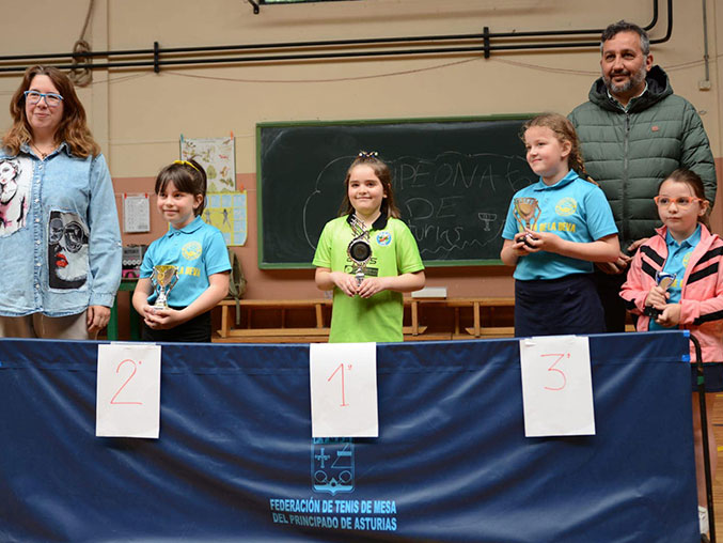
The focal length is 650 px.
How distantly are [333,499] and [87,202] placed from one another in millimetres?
1417

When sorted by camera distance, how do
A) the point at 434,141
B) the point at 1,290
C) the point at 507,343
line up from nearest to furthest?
1. the point at 507,343
2. the point at 1,290
3. the point at 434,141

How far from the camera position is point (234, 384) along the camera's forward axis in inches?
70.2

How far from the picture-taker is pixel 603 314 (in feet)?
7.31

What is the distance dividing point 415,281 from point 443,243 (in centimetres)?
360

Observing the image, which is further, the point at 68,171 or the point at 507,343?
the point at 68,171

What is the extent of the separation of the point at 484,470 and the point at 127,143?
5.31m

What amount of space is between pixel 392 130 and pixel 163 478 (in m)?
4.52

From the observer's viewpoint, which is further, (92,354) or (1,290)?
(1,290)

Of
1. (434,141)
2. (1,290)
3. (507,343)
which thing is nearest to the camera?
(507,343)

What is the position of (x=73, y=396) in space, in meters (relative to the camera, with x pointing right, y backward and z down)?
(-0.81, -1.82, 0.35)

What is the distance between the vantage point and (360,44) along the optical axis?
5.86 meters

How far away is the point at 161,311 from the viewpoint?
7.20 feet

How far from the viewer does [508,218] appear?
2371 mm

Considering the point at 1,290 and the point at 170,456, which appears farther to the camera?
the point at 1,290

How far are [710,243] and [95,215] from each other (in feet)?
6.96

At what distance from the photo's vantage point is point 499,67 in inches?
228

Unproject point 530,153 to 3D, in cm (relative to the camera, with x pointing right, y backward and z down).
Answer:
(58, -222, -40)

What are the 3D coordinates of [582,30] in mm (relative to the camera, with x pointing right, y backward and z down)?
(1946, -5692, -2121)

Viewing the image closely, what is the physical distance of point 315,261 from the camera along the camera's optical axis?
7.95ft

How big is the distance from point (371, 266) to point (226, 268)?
20.9 inches

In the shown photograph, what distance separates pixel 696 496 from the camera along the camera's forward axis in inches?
65.7

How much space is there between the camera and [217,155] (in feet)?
19.6
